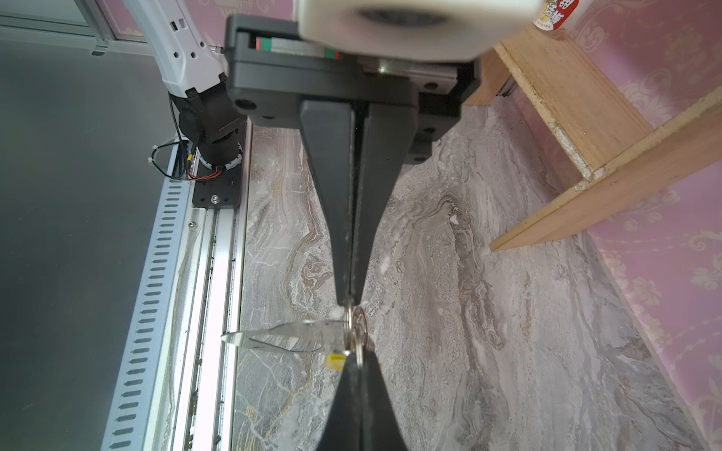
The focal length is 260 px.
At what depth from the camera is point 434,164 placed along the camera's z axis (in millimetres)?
581

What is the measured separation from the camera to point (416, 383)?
1.254ft

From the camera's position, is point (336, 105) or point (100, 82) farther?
point (100, 82)

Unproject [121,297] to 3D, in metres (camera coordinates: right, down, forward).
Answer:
(-0.318, 0.089, 0.350)

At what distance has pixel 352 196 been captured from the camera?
0.356 ft

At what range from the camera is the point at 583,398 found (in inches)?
16.67

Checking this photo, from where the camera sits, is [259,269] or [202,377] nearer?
[202,377]

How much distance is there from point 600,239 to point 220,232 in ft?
2.546

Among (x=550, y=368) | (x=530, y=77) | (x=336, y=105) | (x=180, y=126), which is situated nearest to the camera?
(x=336, y=105)

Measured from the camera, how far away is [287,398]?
343mm

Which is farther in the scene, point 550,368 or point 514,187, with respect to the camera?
point 514,187

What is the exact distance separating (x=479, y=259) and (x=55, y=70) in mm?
860

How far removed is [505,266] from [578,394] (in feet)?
0.679

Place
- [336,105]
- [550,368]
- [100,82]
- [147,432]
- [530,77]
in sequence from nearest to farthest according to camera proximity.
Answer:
[336,105] < [147,432] < [530,77] < [550,368] < [100,82]

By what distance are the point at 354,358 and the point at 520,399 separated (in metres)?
0.445

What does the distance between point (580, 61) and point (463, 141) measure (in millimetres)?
240

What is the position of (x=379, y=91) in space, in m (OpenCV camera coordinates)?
(0.007, -0.048, 0.098)

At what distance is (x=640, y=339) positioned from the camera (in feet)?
1.619

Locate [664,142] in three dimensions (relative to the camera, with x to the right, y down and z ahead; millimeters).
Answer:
(319, -82, 273)

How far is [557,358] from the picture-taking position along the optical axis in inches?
17.48

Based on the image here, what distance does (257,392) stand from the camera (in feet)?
1.111

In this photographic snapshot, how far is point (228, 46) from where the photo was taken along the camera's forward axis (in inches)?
3.63

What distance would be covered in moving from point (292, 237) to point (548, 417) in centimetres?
46.9
